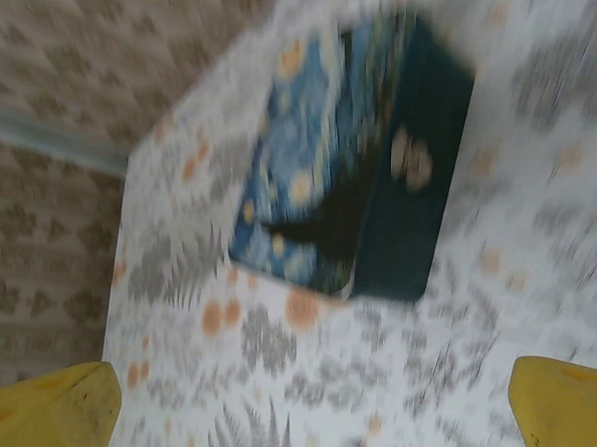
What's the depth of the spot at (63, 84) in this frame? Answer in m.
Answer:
0.690 m.
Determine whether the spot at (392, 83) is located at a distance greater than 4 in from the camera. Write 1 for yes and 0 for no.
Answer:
1
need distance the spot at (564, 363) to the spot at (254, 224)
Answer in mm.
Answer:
219 mm.
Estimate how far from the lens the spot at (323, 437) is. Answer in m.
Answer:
0.284 m.
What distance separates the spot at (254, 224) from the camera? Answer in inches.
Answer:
11.0 in.
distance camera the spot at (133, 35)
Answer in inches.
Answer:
23.6 in.
